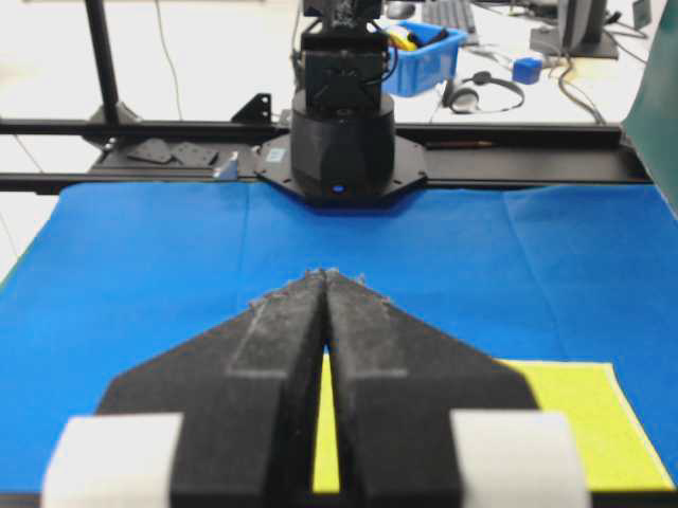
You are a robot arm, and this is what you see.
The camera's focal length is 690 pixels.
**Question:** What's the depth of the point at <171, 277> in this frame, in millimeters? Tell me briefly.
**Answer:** The point at <171, 277> sits 664 millimeters from the camera.

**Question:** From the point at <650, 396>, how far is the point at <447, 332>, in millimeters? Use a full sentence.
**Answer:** The direct distance between the point at <650, 396> and the point at <447, 332> works out to 500 millimeters.

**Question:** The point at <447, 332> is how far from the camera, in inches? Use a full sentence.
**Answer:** The point at <447, 332> lies at roughly 4.2 inches from the camera.

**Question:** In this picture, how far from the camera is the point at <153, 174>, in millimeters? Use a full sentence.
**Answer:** The distance between the lens and the point at <153, 174> is 881 millimeters.

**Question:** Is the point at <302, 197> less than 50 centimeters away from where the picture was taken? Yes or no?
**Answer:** no

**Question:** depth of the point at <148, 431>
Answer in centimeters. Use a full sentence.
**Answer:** The estimated depth of the point at <148, 431> from the camera is 7.7 centimeters.

